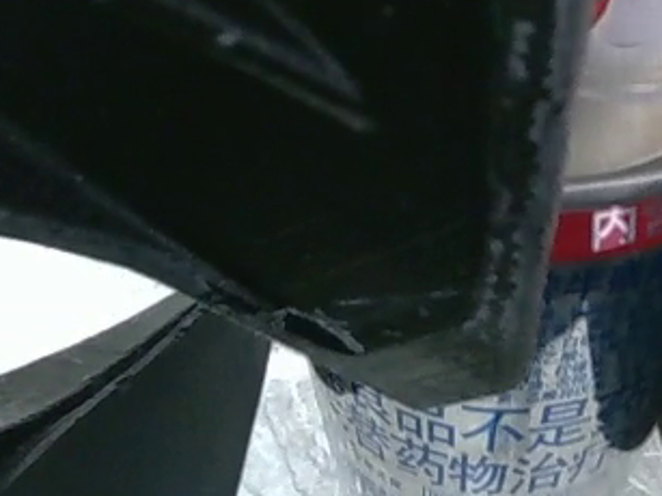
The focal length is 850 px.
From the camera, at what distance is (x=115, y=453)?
9.6cm

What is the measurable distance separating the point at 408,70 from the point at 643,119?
3.4 centimetres

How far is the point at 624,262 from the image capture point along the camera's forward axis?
0.216 ft

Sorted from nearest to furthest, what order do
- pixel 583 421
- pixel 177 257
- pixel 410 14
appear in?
1. pixel 410 14
2. pixel 177 257
3. pixel 583 421

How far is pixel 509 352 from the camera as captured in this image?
0.205 ft

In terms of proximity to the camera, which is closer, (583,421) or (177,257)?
(177,257)

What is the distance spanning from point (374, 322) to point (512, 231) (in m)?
0.015

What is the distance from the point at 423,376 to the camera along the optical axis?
6.8 centimetres

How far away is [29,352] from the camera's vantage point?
0.310m

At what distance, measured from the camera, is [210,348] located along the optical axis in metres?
0.124

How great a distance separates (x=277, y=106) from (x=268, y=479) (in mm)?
269

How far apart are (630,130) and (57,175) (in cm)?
4.2

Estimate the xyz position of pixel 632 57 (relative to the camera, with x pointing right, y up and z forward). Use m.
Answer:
(0.026, 0.016, 0.069)

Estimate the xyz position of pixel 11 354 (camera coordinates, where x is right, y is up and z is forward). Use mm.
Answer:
(-104, -35, 310)

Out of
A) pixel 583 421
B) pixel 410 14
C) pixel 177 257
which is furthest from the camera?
pixel 583 421

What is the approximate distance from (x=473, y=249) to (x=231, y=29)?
1.9 cm

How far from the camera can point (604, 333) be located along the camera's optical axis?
2.96 inches

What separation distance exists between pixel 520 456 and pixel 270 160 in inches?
2.51

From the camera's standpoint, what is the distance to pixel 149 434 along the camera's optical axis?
0.105m

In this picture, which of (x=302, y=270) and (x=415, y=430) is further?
(x=415, y=430)

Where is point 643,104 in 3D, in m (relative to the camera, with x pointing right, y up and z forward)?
(0.026, 0.012, 0.066)

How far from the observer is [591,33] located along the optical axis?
0.232ft

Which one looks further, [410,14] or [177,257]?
[177,257]
